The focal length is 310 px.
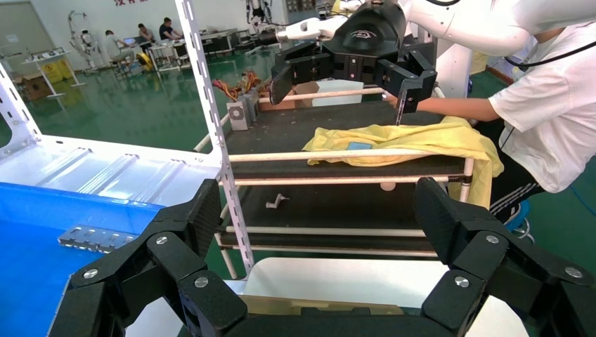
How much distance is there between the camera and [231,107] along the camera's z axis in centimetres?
153.2

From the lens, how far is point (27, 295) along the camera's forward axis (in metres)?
0.398

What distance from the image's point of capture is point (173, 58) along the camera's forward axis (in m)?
6.556

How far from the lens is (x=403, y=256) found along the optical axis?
1.303 m

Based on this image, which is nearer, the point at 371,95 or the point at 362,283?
the point at 362,283

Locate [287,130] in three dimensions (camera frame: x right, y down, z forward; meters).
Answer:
(-0.057, -0.207, 1.508)

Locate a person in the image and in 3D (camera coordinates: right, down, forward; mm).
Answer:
[542,104], at (760, -210, 945)

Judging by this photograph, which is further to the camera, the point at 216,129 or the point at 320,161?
the point at 320,161

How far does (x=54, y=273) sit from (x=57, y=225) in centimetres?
10.2

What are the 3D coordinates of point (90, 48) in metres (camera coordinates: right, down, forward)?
(-4.219, -2.518, 6.130)

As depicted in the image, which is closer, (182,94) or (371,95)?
(371,95)

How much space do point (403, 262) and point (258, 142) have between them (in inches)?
34.48

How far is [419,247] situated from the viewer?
1278mm

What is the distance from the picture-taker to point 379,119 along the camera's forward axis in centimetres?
145.4

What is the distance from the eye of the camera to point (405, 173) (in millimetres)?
1103

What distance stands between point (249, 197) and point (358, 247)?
640 mm

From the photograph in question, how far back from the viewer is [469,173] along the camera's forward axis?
1.030m

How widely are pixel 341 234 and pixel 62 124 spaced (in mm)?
4792
